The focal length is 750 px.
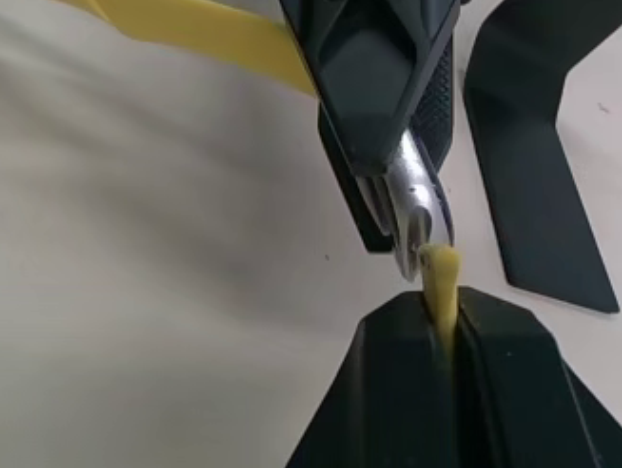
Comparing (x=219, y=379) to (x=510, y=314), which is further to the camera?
(x=219, y=379)

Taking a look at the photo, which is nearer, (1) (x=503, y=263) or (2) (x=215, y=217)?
(2) (x=215, y=217)

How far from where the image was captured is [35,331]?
15.8 centimetres

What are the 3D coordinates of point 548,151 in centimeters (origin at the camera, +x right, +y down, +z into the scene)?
(10.0, -3.4, 31.0)

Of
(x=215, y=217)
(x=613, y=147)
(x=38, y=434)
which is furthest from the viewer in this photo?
(x=613, y=147)

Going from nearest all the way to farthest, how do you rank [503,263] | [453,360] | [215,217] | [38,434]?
1. [453,360]
2. [38,434]
3. [215,217]
4. [503,263]

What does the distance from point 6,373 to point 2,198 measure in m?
0.04

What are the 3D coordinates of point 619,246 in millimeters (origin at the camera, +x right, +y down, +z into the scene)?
(128, 5, 306)

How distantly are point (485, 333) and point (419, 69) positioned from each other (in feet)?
0.16

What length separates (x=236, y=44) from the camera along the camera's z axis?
5.44 inches

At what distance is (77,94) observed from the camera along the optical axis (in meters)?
0.20

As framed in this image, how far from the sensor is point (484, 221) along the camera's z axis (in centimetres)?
26.5

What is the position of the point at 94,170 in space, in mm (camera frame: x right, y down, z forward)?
(-52, -15, 187)

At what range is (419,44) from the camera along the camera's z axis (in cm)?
11.0

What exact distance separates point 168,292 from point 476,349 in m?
0.12

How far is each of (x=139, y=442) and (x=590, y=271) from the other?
0.623 ft

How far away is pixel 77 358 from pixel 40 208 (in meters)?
0.04

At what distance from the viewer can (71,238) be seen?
17.4cm

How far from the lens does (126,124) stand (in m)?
0.20

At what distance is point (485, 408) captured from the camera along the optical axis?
0.07 meters

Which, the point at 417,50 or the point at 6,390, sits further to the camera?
the point at 6,390

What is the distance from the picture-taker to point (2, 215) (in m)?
0.17

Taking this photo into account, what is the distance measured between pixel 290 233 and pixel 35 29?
0.09 meters
